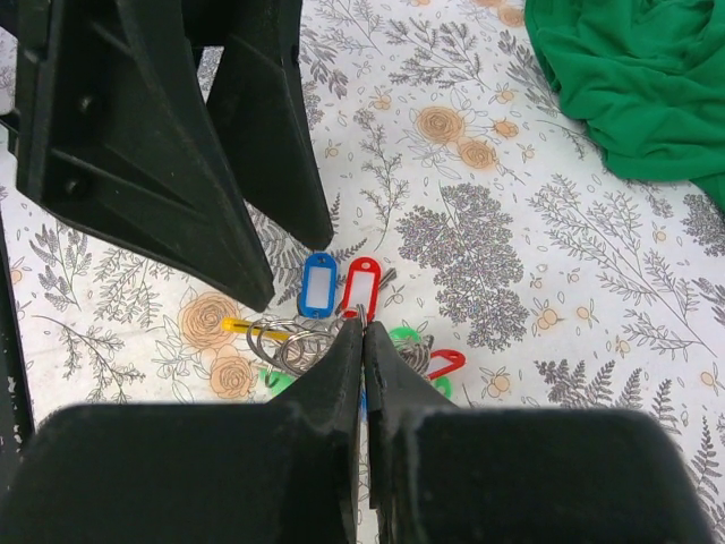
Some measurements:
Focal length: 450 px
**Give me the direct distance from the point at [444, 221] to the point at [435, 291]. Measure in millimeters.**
57 mm

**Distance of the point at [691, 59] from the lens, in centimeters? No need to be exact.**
34 cm

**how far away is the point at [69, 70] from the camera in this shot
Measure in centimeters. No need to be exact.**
12 cm

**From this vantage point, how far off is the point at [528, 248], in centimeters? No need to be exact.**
32 cm

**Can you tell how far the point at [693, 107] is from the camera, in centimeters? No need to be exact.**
33 cm

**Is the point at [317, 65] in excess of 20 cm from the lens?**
Yes

